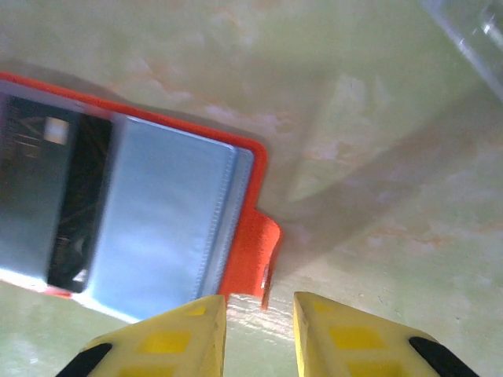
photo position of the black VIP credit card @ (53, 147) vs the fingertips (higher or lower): higher
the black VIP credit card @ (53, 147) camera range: 143mm
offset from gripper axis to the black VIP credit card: 97mm to the left, 30mm up
